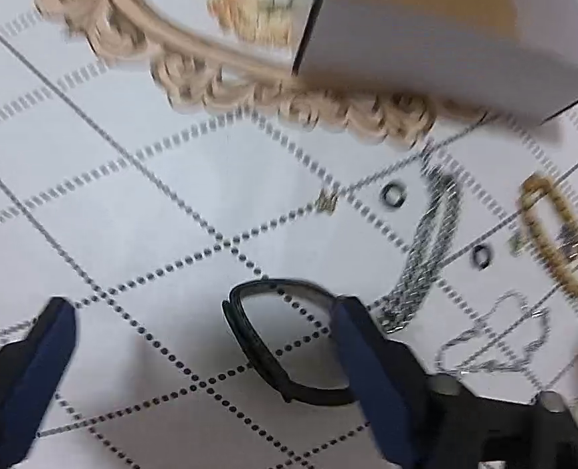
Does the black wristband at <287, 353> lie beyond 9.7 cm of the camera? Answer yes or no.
yes
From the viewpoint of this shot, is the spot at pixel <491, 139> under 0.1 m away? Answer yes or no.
no
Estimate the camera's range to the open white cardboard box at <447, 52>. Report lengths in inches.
~6.9 in
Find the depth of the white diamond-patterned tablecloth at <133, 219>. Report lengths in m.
~0.181 m
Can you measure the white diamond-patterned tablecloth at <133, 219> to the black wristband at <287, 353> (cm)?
~9.5 cm
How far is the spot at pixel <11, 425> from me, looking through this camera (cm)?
~6.0 cm
